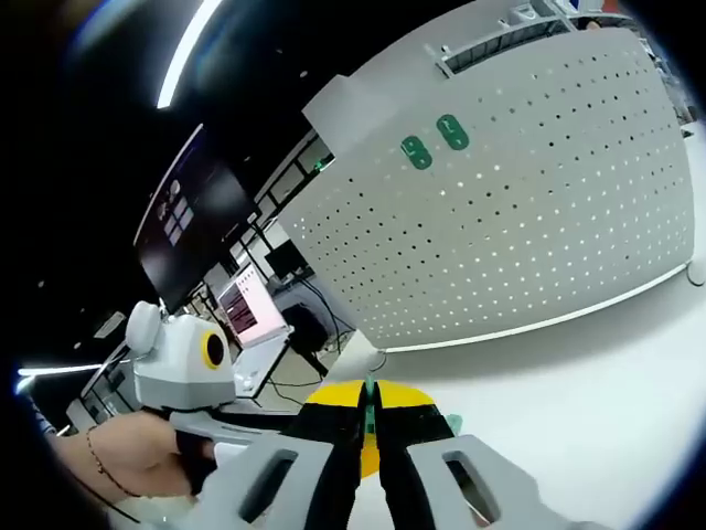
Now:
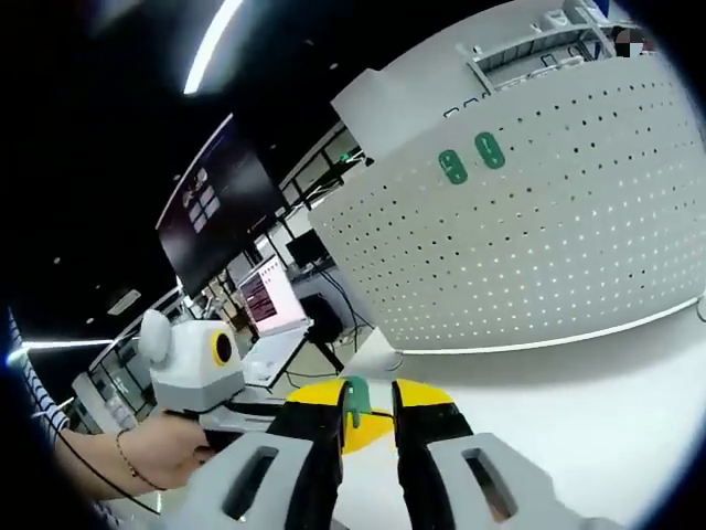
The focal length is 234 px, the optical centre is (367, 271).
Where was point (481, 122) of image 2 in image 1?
[441, 105]
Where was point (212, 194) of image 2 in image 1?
[185, 206]
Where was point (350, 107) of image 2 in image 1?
[320, 114]
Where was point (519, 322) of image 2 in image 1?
[501, 308]
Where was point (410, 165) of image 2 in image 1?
[374, 155]
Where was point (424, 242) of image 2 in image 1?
[394, 233]
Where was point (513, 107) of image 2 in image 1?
[473, 88]
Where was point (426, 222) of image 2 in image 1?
[394, 212]
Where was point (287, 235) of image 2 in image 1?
[265, 247]
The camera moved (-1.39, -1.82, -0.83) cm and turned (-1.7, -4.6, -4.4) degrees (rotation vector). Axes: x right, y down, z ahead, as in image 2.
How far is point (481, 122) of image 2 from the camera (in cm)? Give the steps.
Same point in image 1: (441, 105)
Lens distortion: too large to triangulate
Depth: about 20.1 cm
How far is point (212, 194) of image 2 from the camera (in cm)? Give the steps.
Same point in image 1: (185, 206)
Lens distortion: too large to triangulate
Depth: about 54.8 cm
